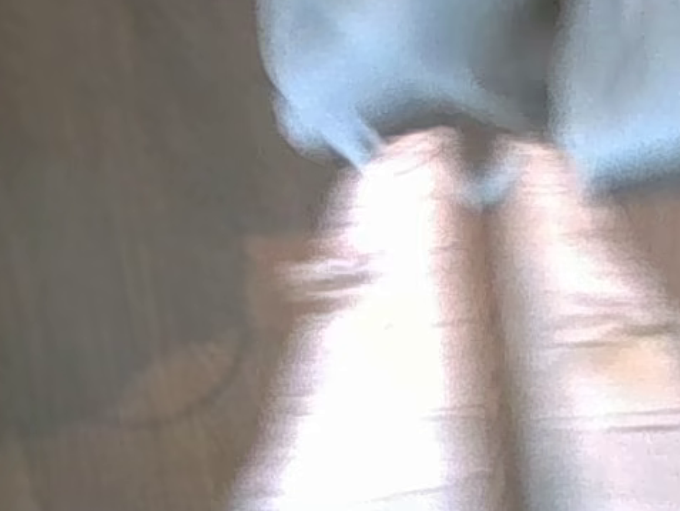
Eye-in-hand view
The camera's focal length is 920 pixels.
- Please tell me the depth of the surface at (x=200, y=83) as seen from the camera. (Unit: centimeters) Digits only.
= 56.8
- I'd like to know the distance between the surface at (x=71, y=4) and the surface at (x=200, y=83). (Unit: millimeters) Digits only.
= 86
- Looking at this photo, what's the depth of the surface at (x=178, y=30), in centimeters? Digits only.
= 55.0
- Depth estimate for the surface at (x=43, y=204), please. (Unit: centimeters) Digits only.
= 59.3
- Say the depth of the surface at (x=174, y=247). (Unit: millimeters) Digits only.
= 624
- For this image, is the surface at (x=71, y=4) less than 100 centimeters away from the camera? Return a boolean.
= True
